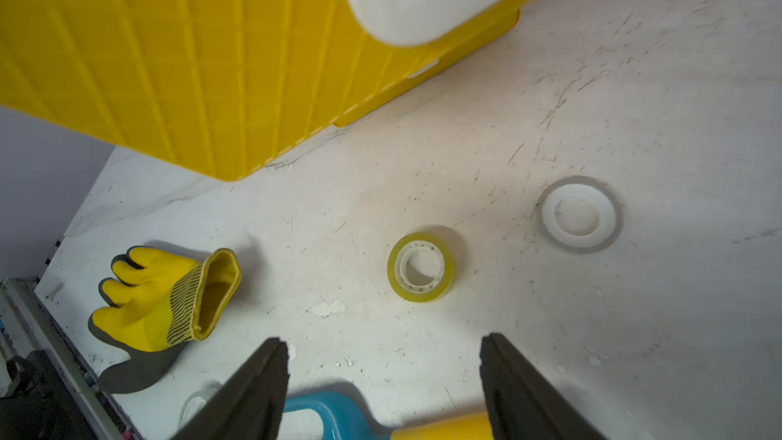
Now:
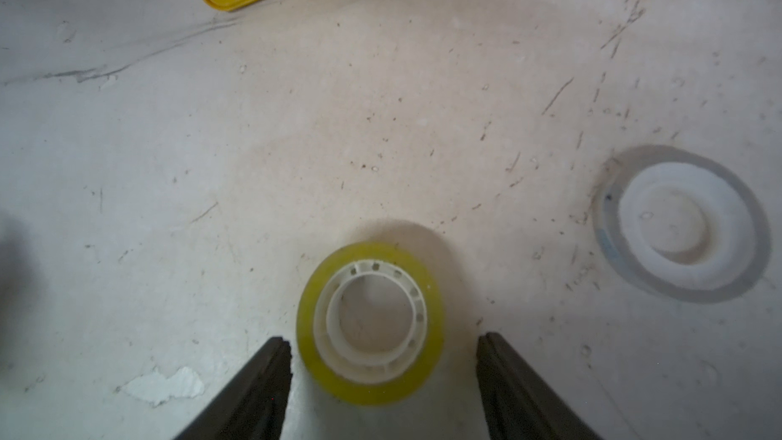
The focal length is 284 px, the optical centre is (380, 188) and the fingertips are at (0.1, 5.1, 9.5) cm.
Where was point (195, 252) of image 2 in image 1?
[337, 247]
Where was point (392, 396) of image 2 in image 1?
[430, 297]
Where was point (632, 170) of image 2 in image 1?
[551, 189]
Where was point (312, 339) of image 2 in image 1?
[394, 276]
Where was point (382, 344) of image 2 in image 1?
[426, 280]
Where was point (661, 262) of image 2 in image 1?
[566, 235]
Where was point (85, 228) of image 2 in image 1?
[286, 239]
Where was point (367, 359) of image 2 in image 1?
[419, 285]
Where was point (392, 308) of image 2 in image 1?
[431, 265]
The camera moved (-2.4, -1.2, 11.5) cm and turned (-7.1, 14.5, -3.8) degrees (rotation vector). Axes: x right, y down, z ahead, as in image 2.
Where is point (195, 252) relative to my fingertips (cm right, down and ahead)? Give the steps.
Same point in image 1: (337, 247)
Lens distortion: small
Corrected for the turn = (337, 247) rotated by (7.1, -14.5, 3.8) degrees = (257, 208)
Shift in x = 257 − 195 = 62 px
Pixels from centre = 257 − 380 = -123 px
Depth = (focal length × move right − pixels from centre × move ahead) ÷ shift = (284 × (-2.4) − (-123) × 11.5) ÷ 62 = (-681.6 − (-1414.5)) ÷ 62 = 732.9 ÷ 62 = 11.8 cm
Right of the camera ≈ -7.8 cm
Down from the camera ≈ 2.5 cm
Offset = (right, down, depth) − fingertips = (-7.8, 2.5, 11.8) − (0.1, 5.1, 9.5) = (-7.9, -2.6, 2.3) cm
Would closing now pinch that exact spot? no
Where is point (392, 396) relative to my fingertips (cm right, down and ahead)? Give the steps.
Same point in image 1: (430, 297)
Lens distortion: small
Corrected for the turn = (430, 297) rotated by (7.1, -14.5, 3.8) degrees = (351, 258)
Shift in y = 258 − 396 = -138 px
Pixels from centre = 258 − 188 = 70 px
Depth = (focal length × move down − pixels from centre × move ahead) ÷ shift = (284 × (-1.2) − 70 × 11.5) ÷ (-138) = (-340.8 − 805) ÷ (-138) = -1145.8 ÷ (-138) = 8.3 cm
Right of the camera ≈ 0.4 cm
Down from the camera ≈ 5.7 cm
Offset = (right, down, depth) − fingertips = (0.4, 5.7, 8.3) − (0.1, 5.1, 9.5) = (0.3, 0.6, -1.2) cm
Would closing now pinch that exact spot? yes
